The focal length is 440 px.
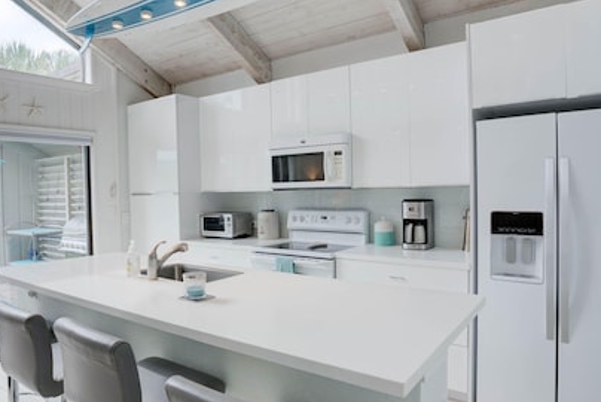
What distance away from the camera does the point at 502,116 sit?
2.85 meters

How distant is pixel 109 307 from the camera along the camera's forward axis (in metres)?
1.65

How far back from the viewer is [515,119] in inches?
98.1

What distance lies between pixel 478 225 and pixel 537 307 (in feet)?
1.69

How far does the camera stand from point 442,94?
304 centimetres

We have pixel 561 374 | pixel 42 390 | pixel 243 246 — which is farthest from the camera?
pixel 243 246

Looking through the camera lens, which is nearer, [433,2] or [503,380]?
[503,380]

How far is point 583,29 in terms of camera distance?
237 cm

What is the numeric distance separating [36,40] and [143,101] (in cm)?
113

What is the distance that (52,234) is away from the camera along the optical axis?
4.05 metres

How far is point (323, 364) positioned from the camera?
1.11 meters

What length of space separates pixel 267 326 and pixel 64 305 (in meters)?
1.58

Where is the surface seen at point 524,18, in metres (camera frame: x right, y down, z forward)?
(1.20, -0.99, 2.52)

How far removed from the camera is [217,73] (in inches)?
177

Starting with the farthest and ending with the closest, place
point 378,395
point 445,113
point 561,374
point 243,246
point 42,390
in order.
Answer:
point 243,246 > point 445,113 > point 561,374 > point 42,390 > point 378,395

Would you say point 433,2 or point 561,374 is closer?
point 561,374

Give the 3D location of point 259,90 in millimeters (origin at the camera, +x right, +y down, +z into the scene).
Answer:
(-377, -983, 3850)

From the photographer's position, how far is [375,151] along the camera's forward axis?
3343mm

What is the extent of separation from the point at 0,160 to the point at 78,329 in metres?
3.03

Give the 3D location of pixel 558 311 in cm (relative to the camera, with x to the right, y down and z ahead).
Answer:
(131, 57, 241)

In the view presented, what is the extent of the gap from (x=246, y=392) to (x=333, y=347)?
58 cm

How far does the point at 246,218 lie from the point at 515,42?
263cm

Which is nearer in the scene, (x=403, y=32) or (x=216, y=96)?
(x=403, y=32)
